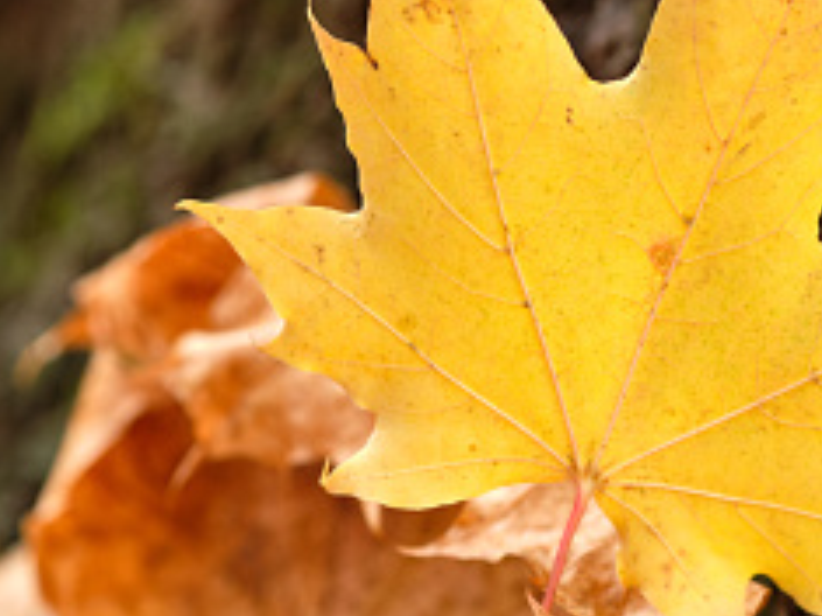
true width of the maple leaf stem at (564, 547) - 0.002 meters
line length the brown dried leaf at (239, 551) to the maple leaf stem at (564, 547) - 0.094 meters
depth of the brown dried leaf at (239, 551) - 0.292 meters
estimated depth of the maple leaf stem at (564, 547) - 0.219 meters
